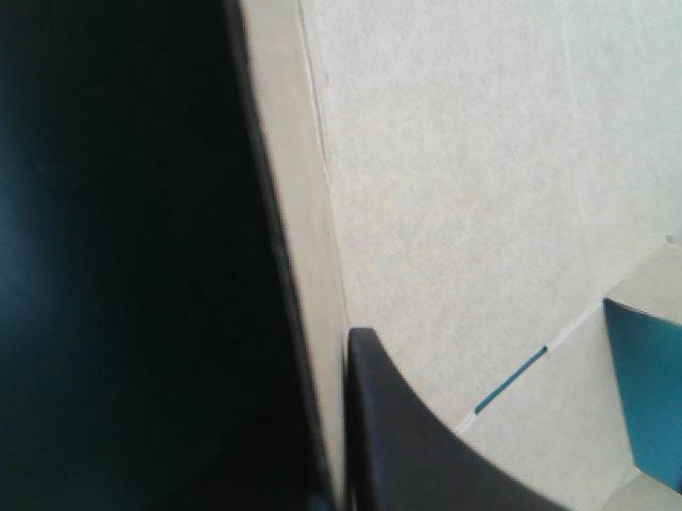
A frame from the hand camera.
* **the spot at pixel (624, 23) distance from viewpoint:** 33.5 cm
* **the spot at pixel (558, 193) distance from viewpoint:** 28.3 cm
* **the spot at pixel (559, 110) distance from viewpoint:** 28.3 cm
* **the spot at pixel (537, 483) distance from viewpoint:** 27.0 cm
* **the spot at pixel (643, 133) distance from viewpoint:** 35.2 cm
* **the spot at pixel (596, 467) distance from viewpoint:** 31.0 cm
